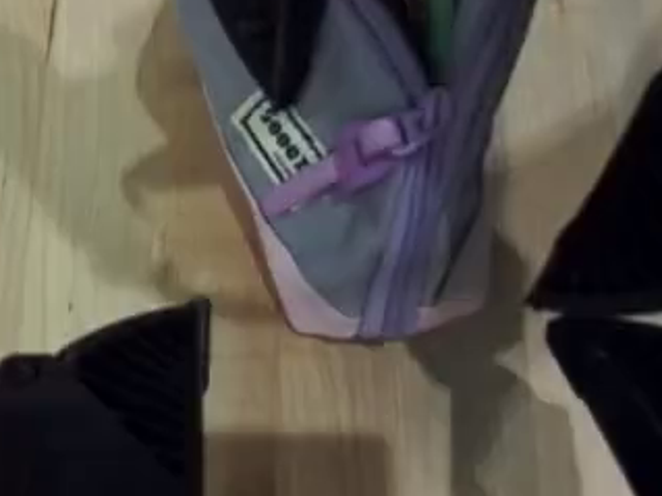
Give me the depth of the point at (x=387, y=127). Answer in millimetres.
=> 206 mm
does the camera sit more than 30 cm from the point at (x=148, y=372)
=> no
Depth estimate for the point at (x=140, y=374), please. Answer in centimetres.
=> 16.2 cm
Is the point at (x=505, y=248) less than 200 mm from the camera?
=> no
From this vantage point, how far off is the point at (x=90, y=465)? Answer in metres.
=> 0.130 m
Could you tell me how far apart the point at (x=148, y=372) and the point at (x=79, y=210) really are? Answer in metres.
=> 0.129 m
